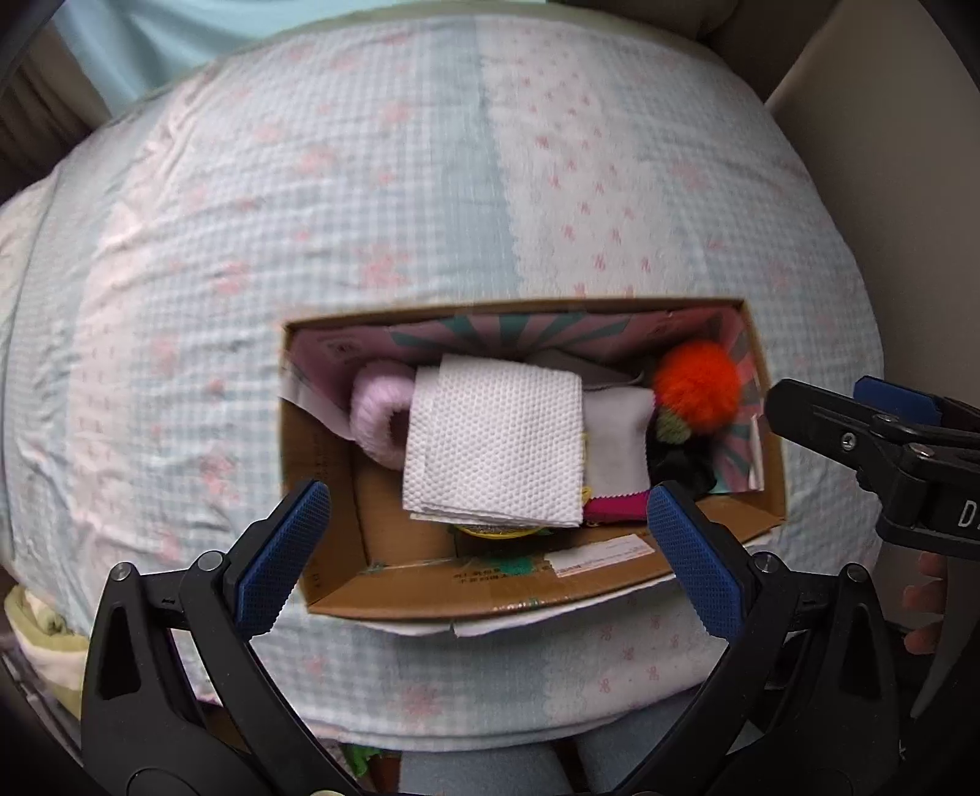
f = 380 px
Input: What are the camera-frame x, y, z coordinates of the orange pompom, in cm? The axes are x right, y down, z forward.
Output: (14.5, 0.3, 24.0)
